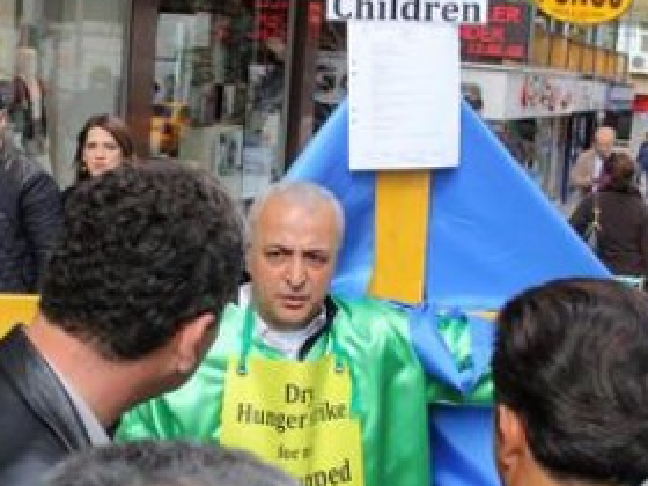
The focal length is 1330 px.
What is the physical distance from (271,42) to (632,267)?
6908 millimetres

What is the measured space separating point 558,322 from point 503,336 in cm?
9

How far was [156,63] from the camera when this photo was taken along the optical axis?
13091 millimetres

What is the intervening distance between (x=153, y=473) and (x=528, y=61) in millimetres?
20351

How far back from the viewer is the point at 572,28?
30.3 metres

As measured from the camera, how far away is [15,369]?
1.70 meters

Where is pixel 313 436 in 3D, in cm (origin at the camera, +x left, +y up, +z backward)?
(2, -41, -280)

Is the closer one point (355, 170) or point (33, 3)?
point (355, 170)

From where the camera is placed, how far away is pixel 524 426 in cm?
173

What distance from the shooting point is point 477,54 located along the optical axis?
18.7 metres

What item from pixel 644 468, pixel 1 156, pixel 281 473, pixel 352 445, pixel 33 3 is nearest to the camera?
pixel 281 473

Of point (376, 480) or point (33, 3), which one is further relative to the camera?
point (33, 3)

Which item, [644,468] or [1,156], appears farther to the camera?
[1,156]

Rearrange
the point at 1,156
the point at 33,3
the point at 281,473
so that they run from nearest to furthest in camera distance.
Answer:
the point at 281,473 < the point at 1,156 < the point at 33,3

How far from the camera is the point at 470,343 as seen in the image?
118 inches

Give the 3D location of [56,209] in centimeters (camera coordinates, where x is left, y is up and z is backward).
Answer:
(108, 14, -541)

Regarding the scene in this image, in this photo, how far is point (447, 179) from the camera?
3.31 metres

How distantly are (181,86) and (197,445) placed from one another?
12.8 m

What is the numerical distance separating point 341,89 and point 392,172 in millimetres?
14574

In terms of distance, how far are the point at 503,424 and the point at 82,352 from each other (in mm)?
567

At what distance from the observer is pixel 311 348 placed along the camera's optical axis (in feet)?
9.57

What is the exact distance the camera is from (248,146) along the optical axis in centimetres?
1573

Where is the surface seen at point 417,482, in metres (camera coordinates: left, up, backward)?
(-0.20, -0.52, -2.89)
